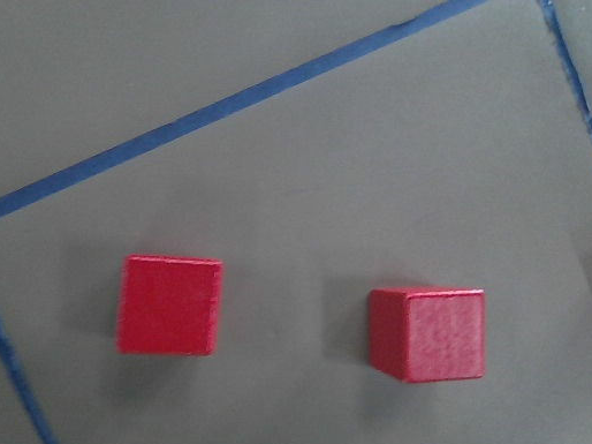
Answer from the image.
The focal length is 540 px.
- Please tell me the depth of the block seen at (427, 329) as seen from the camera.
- 26cm
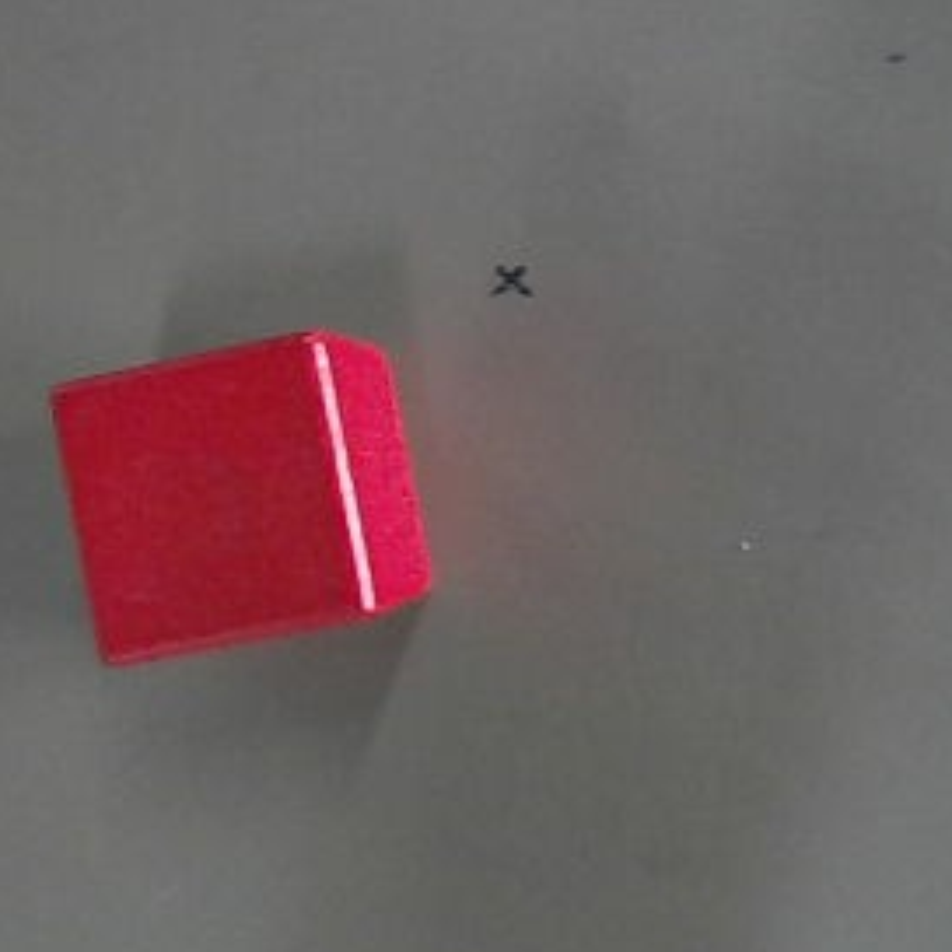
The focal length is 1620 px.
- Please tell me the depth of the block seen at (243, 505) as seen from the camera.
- 27cm
